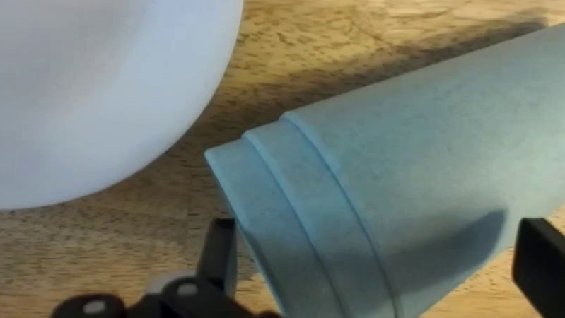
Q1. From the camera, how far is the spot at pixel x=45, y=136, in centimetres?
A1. Approximately 18.9 cm.

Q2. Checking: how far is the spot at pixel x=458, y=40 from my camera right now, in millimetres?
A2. Approximately 217 mm.

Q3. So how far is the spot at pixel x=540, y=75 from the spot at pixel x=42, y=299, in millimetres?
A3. My estimate is 221 mm.

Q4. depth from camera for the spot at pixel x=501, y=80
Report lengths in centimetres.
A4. Depth: 17.3 cm.

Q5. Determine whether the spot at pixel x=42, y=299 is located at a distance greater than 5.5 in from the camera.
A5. Yep.

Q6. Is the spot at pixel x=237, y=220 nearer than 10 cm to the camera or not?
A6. Nope.

